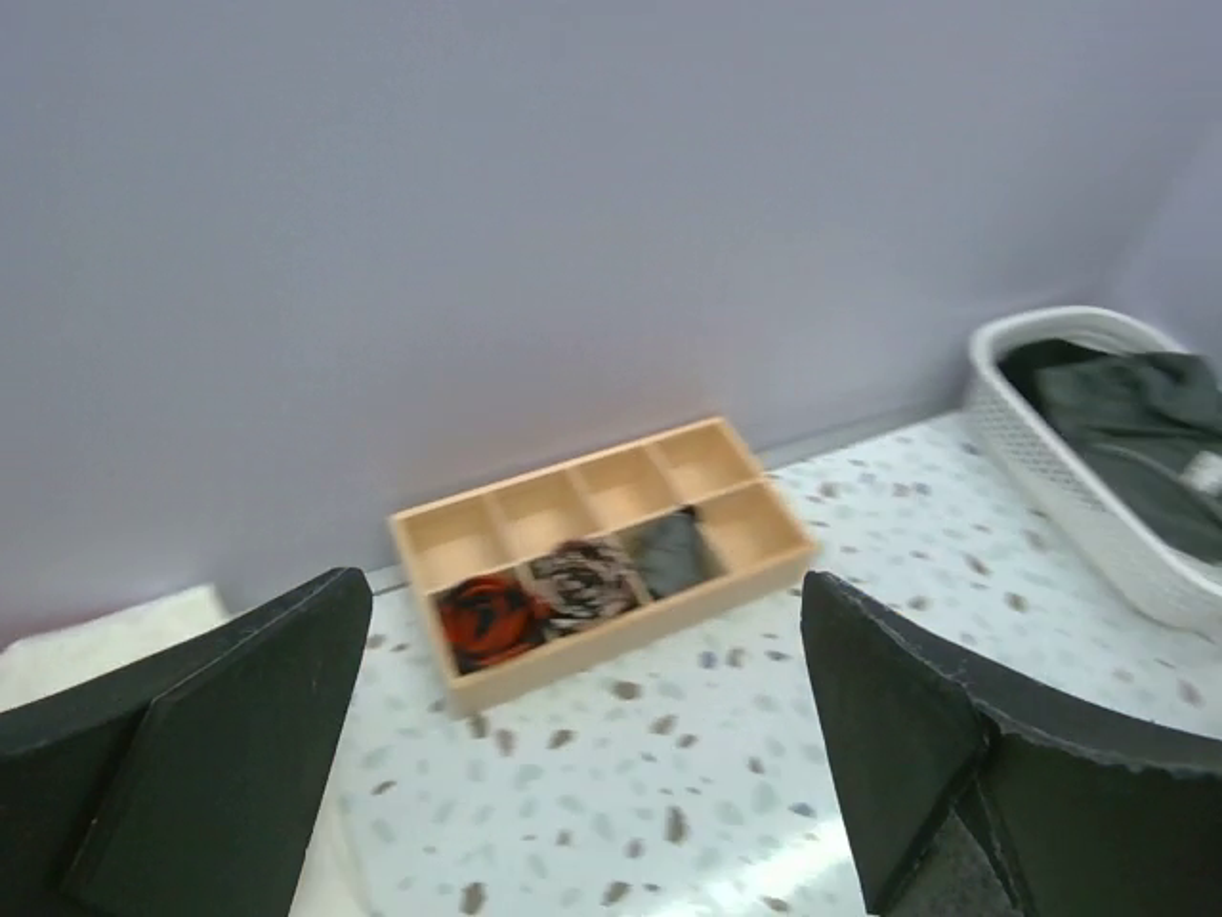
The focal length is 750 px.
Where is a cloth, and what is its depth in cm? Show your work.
Pixel: (583, 577)
Endpoints: (543, 596), (630, 568)
Size in pixels = sqrt((630 - 543)^2 + (596 - 568)^2) = 91 px
Physical size ≈ 6.9 cm
Distance from the camera = focal length * physical size / size in pixels = 750 * 6.9 / 91 = 56.9 cm
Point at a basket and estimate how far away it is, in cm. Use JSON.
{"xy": [1173, 587], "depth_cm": 59.7}
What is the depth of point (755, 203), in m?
0.524
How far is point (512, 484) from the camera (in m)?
0.618
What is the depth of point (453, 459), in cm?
58.5
